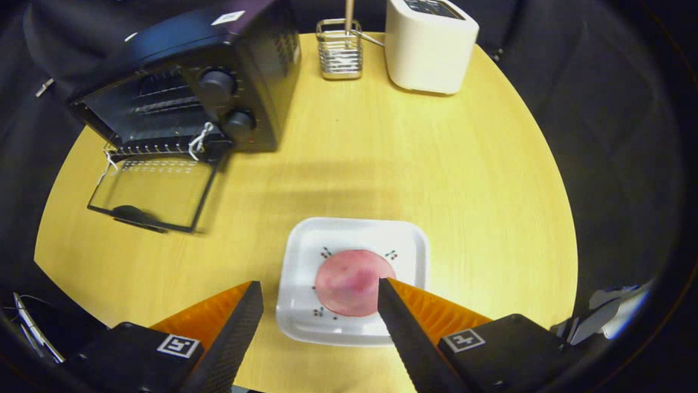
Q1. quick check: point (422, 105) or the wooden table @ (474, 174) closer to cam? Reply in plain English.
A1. The closer one is the wooden table @ (474, 174).

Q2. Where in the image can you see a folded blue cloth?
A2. I don't see the folded blue cloth anywhere in the frame.

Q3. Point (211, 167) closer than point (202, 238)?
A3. nope

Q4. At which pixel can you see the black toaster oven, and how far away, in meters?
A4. (192, 78), 0.188 meters

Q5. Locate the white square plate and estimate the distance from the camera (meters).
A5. (352, 234), 0.279 meters

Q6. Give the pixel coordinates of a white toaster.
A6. (428, 44)

